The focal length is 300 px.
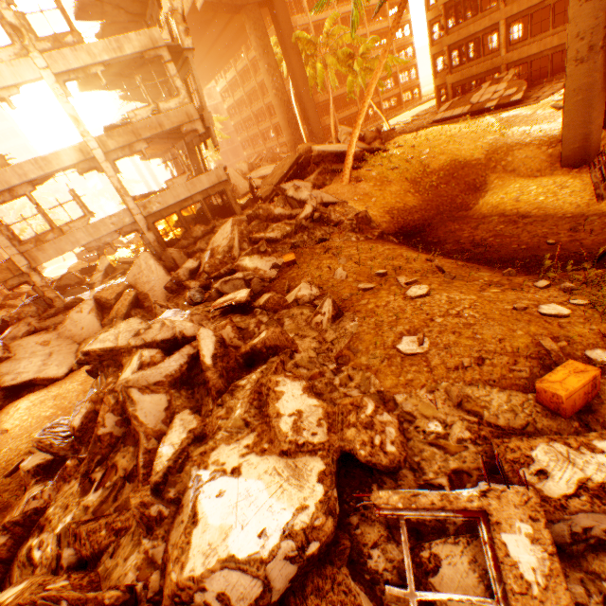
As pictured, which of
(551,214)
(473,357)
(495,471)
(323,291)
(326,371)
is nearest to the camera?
(495,471)

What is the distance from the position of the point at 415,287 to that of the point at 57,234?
15124 millimetres

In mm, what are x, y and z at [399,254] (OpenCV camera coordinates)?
(2959, -1501, 9328)

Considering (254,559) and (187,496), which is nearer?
(254,559)

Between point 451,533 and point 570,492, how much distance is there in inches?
51.3

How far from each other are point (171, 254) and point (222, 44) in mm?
37847

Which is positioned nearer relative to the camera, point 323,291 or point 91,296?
point 323,291

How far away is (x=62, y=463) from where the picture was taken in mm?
7270

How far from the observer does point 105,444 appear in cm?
496

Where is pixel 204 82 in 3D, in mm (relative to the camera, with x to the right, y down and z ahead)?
(-16757, -37282, 51312)

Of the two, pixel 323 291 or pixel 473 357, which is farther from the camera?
pixel 323 291

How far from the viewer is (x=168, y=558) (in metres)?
3.41

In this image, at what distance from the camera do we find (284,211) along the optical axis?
1260cm

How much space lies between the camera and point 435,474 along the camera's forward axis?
3912 millimetres

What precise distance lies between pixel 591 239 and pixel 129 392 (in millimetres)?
13086

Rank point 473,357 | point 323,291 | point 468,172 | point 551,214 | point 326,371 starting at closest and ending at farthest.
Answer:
point 473,357 → point 326,371 → point 323,291 → point 551,214 → point 468,172

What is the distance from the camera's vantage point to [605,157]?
13219 mm

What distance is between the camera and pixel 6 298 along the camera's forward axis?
62.3 feet

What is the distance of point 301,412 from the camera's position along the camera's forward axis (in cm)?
466

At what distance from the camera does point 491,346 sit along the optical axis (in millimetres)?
5098

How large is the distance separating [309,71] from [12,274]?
100 ft

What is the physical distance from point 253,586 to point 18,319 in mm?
16132

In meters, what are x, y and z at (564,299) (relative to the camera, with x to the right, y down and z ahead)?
(4.93, -0.06, 5.71)
